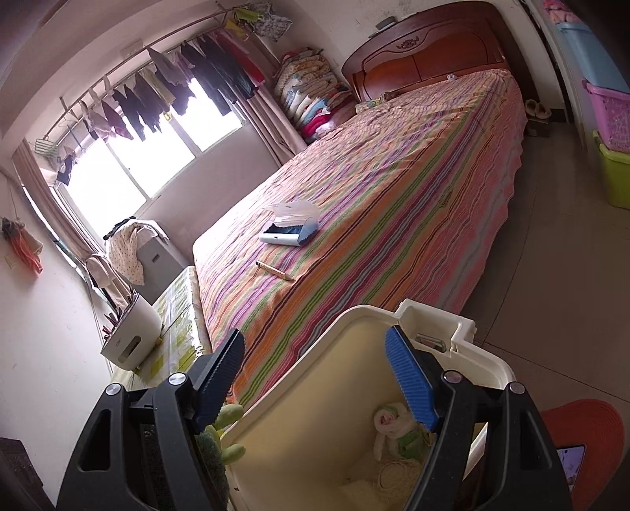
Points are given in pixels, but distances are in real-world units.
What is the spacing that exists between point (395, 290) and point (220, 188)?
8.665 feet

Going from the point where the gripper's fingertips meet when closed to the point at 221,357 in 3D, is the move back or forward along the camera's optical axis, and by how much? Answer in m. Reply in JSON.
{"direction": "back", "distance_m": 0.038}

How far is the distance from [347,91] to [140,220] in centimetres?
244.3

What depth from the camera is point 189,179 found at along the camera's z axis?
233.8 centimetres

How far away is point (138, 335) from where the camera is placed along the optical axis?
473mm

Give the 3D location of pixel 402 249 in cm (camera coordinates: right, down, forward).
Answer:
(14.6, -3.1, 38.9)

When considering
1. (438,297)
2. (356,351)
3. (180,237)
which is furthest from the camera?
(180,237)

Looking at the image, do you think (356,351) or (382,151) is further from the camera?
(382,151)

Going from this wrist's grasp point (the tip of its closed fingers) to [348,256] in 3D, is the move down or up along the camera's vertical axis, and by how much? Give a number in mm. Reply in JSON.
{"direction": "up", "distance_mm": 53}

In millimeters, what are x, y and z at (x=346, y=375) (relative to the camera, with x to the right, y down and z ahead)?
(31, 108, 224)

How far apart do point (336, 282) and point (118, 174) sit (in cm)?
293.1

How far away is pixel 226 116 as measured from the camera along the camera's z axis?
2.41 m

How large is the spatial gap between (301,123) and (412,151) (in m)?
2.43

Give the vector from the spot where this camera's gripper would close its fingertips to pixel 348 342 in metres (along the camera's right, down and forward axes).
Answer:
(0.031, 0.036, 0.095)

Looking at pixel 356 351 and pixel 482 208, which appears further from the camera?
pixel 482 208

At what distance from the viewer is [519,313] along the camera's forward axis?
470 mm

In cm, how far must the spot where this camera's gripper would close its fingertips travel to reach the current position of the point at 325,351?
9.9

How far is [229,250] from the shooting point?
0.69m

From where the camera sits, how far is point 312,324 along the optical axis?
0.32 meters

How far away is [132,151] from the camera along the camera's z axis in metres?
1.93

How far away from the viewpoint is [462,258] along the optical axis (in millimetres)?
479

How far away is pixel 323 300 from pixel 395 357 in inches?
8.95

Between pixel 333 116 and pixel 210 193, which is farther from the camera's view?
pixel 210 193

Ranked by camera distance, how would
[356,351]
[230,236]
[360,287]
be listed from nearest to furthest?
[356,351], [360,287], [230,236]

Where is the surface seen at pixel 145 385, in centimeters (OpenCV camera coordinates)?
(-38.1, 26.5, 39.6)

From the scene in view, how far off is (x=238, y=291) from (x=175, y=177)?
2547 mm

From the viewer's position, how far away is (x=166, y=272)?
1.91 m
